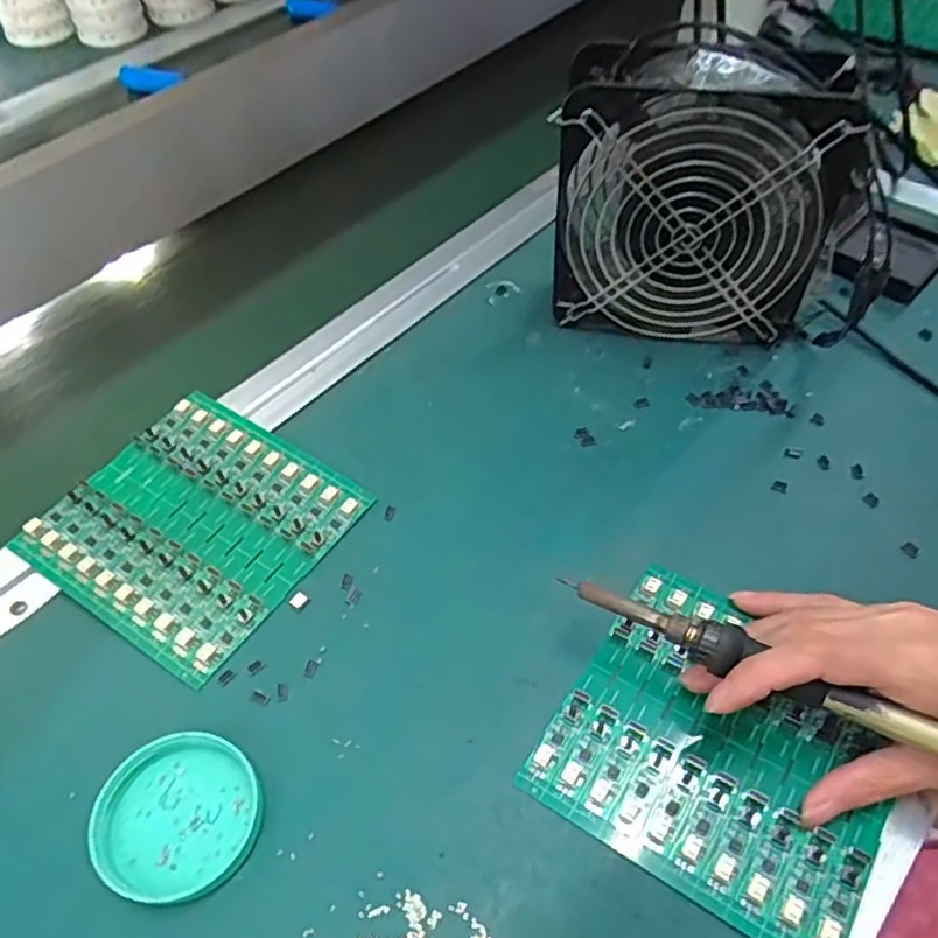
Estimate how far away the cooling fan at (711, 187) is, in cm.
42.6
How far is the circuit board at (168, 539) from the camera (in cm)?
39.5
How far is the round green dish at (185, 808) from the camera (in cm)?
30.9
